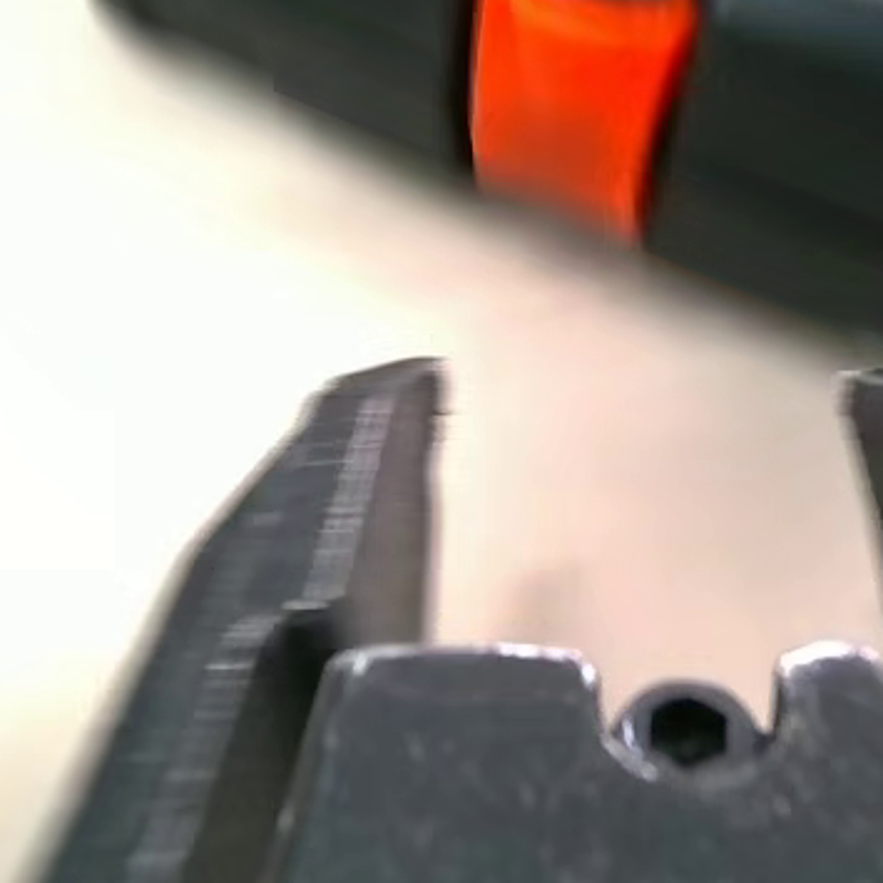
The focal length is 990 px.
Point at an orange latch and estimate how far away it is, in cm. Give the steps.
Position in the image: (578, 60)
Endpoints: (473, 52), (669, 106)
Size in the image = √((669 - 473)² + (106 - 52)²) = 203 px
Physical size ≈ 2.8 cm
Depth = focal length · physical size / size in the image = 990 · 2.8 / 203 = 13.7 cm
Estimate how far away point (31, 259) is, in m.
0.158
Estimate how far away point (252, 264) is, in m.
0.160
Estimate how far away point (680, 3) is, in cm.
12.5
